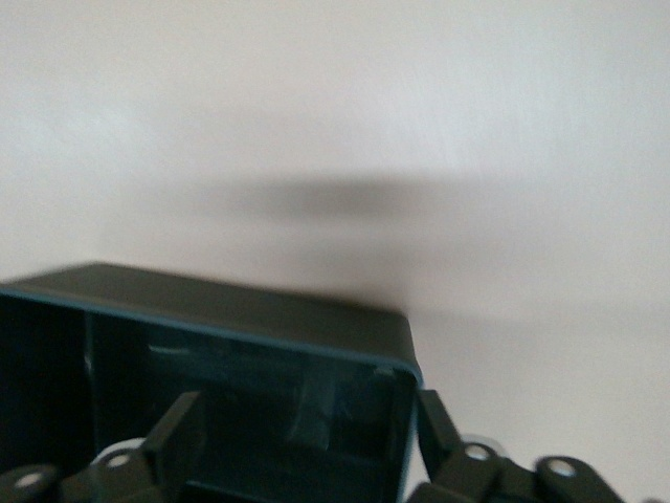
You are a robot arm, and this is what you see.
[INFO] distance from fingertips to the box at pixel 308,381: 0.191 meters
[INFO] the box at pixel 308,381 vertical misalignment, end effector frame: 0.071 meters down
